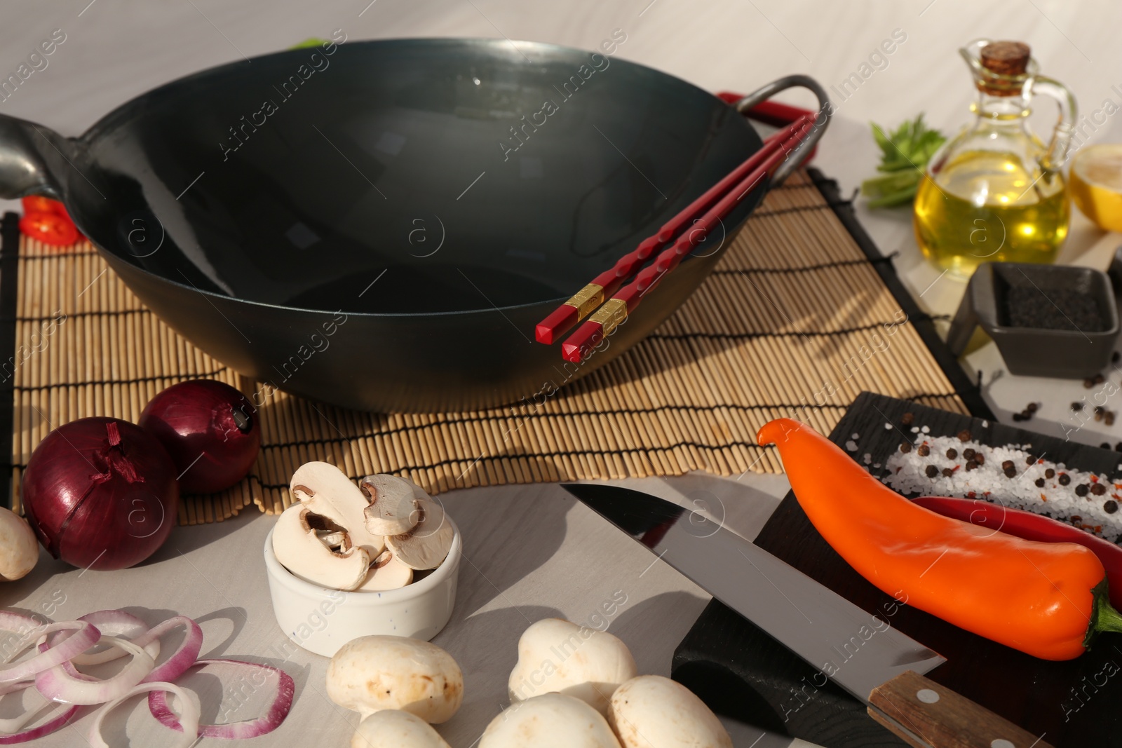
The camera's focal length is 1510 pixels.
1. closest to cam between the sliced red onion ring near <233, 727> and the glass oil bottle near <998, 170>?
The sliced red onion ring.
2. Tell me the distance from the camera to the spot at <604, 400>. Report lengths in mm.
811 millimeters.
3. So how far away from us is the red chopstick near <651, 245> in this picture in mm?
715 millimeters.
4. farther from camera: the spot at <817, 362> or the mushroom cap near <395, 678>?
The spot at <817, 362>.
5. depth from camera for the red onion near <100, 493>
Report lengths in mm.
652 millimeters.
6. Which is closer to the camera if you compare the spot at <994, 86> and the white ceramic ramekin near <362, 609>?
The white ceramic ramekin near <362, 609>.
